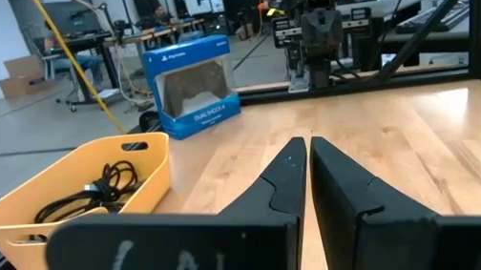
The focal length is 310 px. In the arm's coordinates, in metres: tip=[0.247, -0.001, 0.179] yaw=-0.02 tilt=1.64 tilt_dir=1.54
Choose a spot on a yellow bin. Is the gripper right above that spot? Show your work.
Yellow bin: at (13, 218)
Going straight down, the gripper lands: below the image
Offset right in the image ≈ -0.338 m
Offset up in the image ≈ 0.199 m
Image right, in the arm's axes = (cos(yaw), sin(yaw)) = (cos(-0.02), sin(-0.02)) = (1.000, -0.020)
Image up, in the arm's axes = (-sin(yaw), cos(yaw)) = (0.020, 1.000)
Move = offset right × image right + offset up × image up = -0.338 × (1.000, -0.020) + 0.199 × (0.020, 1.000) = (-0.334, 0.206) m
New position = tip + move = (0.247, -0.001) + (-0.334, 0.206) = (-0.087, 0.205) m
Length of the move = √((-0.334)² + 0.206²) = 0.392 m
Lined up (within 0.02 m)? 0.392 ≥ 0.02, so no
